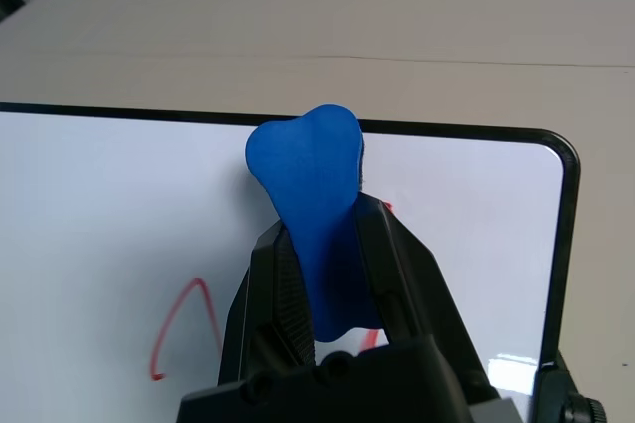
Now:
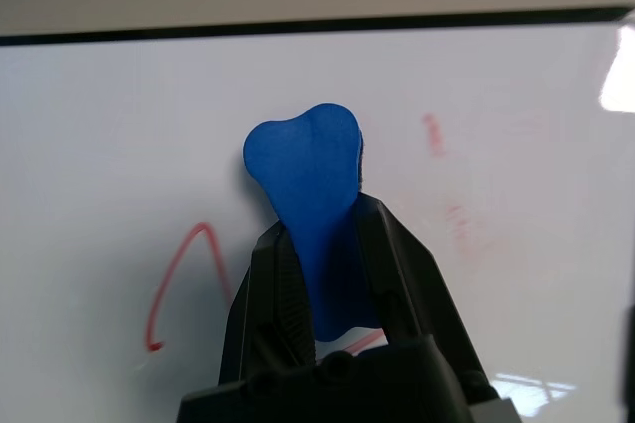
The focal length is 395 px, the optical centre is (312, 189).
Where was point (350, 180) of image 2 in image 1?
moved
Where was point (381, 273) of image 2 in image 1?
on the gripper
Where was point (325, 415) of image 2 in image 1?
on the gripper
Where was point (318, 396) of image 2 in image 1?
on the gripper
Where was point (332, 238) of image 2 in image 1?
moved
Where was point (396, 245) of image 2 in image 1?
on the gripper
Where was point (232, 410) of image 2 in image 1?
on the gripper
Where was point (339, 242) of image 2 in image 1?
moved
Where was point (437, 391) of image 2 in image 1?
on the gripper
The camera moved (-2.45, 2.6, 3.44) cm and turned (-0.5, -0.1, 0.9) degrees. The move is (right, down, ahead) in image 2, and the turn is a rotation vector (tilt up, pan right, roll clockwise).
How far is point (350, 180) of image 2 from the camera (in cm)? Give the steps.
In image 1: it moved, so can't triangulate
Depth by eye: about 12.4 cm
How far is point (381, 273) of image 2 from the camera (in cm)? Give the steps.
In image 1: it moves with the camera, so can't triangulate
Depth by eye: about 8.7 cm
